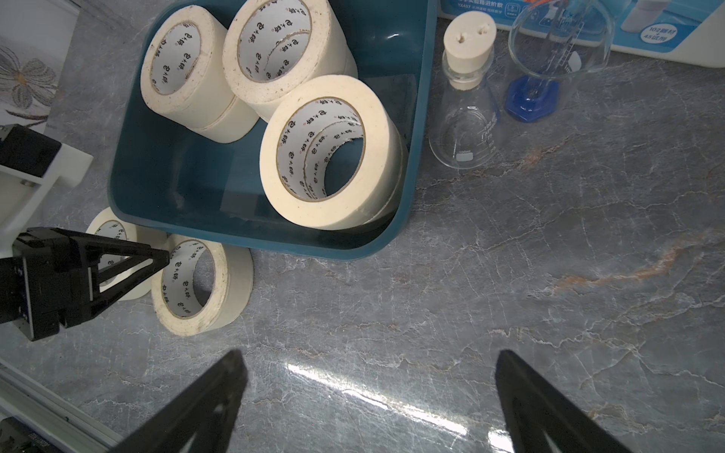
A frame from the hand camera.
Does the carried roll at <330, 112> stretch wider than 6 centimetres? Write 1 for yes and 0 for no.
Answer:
1
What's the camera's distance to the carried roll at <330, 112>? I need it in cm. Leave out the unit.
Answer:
23
